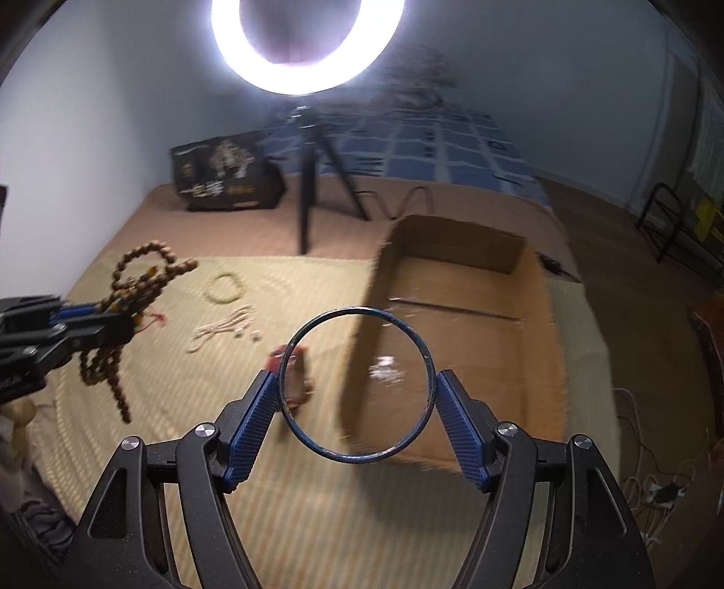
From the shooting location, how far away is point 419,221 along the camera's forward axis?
1.021 feet

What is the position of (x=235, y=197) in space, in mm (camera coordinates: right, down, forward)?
(-218, -188, 448)

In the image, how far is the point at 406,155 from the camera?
0.629 metres

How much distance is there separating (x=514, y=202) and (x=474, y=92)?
1.087m

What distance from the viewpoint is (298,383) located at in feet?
0.761

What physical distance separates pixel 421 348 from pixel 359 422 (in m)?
0.127

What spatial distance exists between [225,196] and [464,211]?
0.427 metres

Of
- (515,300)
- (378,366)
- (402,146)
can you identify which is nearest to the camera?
(378,366)

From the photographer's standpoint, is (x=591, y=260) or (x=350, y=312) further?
(x=591, y=260)

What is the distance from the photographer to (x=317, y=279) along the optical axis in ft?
1.114

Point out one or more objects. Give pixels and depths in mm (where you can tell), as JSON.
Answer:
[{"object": "thin blue bangle", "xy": [356, 386]}, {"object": "red watch", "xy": [294, 376], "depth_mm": 226}, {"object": "open cardboard box", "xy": [534, 345], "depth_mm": 230}]

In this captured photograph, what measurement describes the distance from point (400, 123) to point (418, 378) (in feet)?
3.030

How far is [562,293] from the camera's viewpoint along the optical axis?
29.9 cm

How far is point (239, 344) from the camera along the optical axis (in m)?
0.285

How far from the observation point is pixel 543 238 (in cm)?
38.4

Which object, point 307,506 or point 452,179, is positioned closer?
point 307,506

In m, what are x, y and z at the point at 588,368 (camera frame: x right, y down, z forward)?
(0.267, 0.077, 0.231)

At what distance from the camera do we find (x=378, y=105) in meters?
0.862
